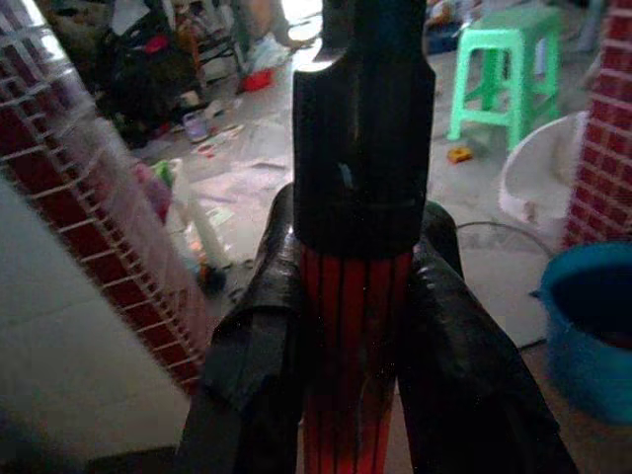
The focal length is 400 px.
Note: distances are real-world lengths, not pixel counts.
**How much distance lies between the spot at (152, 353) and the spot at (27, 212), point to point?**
29.1 cm

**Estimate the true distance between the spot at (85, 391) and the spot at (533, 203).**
117.6 cm

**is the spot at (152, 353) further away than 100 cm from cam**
no

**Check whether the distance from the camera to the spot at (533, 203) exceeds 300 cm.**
no

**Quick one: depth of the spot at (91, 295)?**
56.7 cm

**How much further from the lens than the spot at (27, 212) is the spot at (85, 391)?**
21.6 cm

